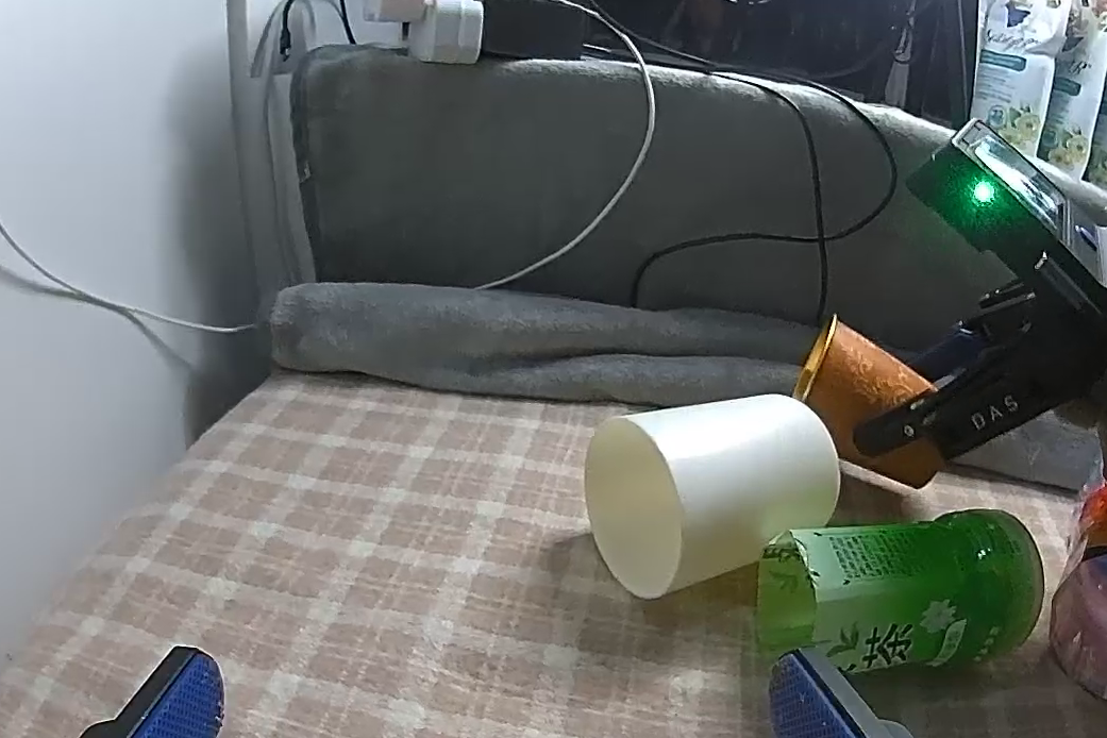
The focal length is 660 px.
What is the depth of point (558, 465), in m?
0.325
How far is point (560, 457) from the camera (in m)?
0.329
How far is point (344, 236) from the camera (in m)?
0.404
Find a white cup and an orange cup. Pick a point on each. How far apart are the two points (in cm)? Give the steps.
White cup: pixel (689, 491), depth ≈ 21.6 cm
Orange cup: pixel (849, 382), depth ≈ 25.8 cm
Offset in the image plane ≈ 10.0 cm
Depth offset = 25.8 - 21.6 = 4.2 cm
Straight-line distance = √(offset in the image plane² + depth offset²) = √(10.0² + 4.2²) = 10.8 cm
